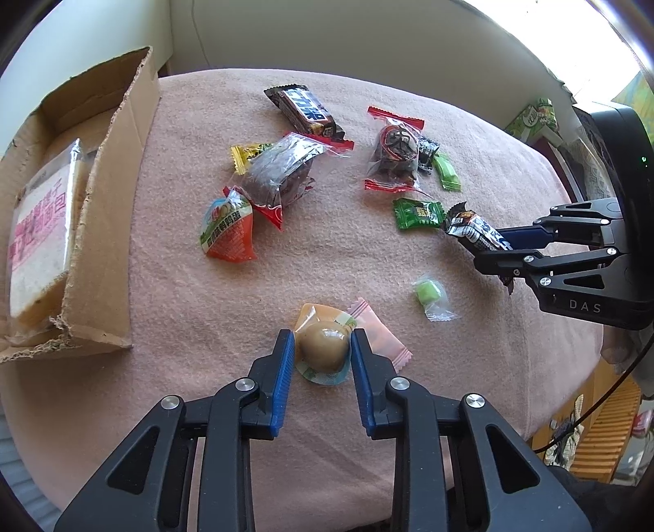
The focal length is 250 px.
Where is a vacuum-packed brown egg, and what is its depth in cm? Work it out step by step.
Location: (323, 342)
Edges: (322, 372), (325, 321)
Size in the image = √((325 - 322)² + (372 - 321)²) = 51 px
Real size ≈ 2.6 cm
Depth = focal length × real size / size in the image = 250 × 2.6 / 51 = 12.7 cm
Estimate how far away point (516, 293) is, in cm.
17.6
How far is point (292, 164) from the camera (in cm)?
12.4
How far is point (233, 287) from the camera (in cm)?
13.3
